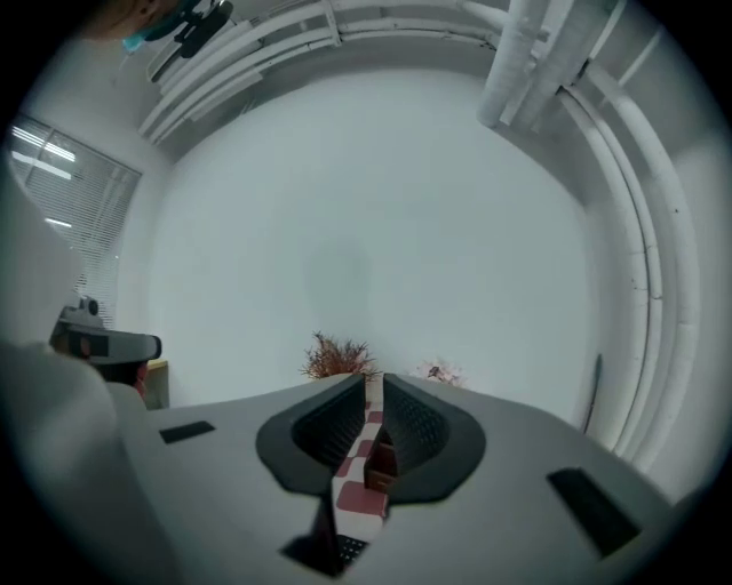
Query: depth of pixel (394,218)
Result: 23.7 inches
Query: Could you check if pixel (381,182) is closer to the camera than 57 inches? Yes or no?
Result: yes
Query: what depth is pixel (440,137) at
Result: 23.6 inches
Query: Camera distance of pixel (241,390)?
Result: 25.5 inches
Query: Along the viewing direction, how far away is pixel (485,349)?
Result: 21.0 inches
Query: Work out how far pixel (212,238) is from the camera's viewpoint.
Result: 28.6 inches
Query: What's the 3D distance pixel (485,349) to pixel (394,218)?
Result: 22.7 inches
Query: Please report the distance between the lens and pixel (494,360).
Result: 20.7 inches
